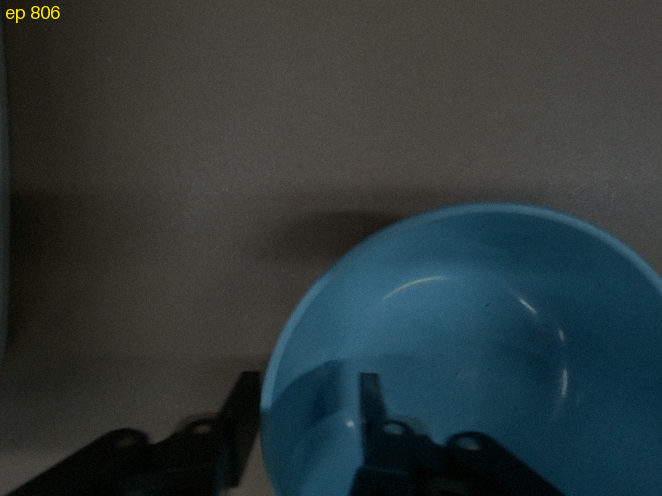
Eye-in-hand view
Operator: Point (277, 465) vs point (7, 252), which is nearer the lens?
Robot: Should be point (277, 465).
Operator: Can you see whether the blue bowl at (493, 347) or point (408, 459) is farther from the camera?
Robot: Farther: the blue bowl at (493, 347)
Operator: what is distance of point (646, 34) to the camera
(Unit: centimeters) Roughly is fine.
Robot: 17cm or so.
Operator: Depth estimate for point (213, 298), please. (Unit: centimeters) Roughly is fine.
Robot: Close to 18cm.
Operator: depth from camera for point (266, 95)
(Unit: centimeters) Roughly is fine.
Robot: Maybe 17cm.
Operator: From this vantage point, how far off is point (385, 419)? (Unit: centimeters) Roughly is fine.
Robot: I'd say 12cm.
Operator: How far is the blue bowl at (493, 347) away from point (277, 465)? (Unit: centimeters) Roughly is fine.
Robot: About 10cm apart.
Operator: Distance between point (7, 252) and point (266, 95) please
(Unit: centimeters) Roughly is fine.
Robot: ~11cm
